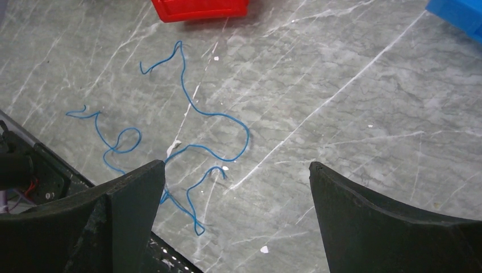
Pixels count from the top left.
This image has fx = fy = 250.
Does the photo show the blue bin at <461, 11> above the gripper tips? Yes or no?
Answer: Yes.
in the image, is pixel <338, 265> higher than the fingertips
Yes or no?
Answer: No.
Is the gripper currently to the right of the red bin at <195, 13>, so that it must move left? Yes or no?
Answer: yes
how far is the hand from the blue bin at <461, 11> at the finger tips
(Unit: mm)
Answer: It measures 218 millimetres.
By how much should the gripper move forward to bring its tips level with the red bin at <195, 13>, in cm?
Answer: Still 22.6 centimetres.
